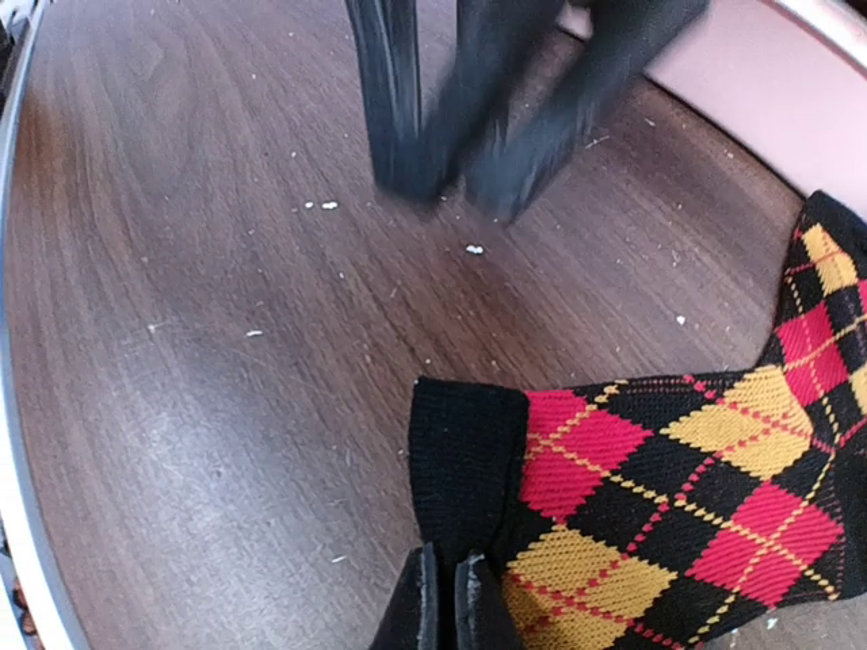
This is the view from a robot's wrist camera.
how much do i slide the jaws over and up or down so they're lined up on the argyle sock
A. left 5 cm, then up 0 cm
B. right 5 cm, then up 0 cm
B
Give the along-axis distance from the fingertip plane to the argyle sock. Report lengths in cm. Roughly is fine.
1 cm.
